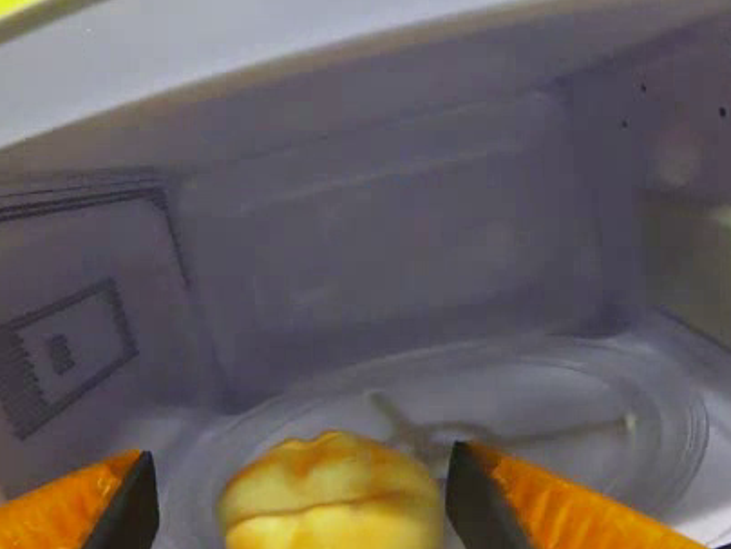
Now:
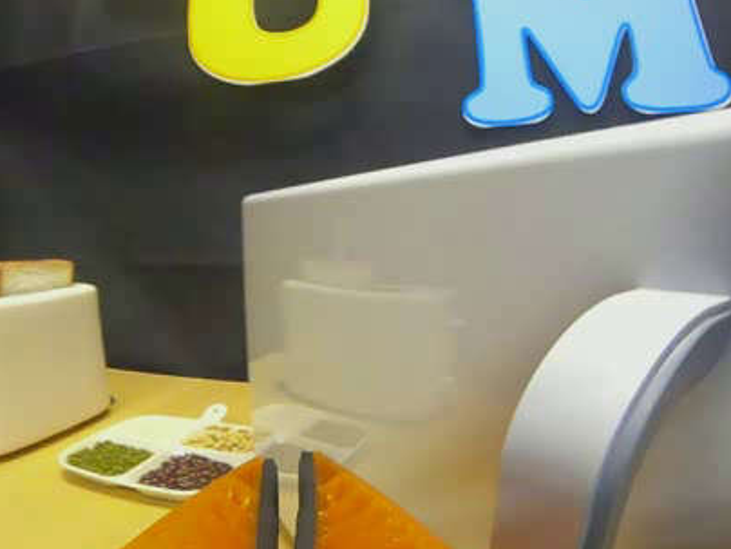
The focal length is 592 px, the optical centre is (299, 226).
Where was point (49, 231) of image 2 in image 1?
out of view
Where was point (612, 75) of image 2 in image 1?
out of view
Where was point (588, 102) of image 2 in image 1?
out of view
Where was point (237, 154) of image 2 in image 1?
out of view
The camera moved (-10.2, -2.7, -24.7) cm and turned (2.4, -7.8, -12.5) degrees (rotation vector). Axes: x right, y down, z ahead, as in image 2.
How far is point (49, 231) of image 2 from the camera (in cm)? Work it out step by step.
Same point in image 1: out of view, so can't triangulate
Depth by eye ≈ 87.0 cm
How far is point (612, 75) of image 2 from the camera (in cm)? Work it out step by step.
Same point in image 1: out of view, so can't triangulate
Depth by eye ≈ 61.9 cm
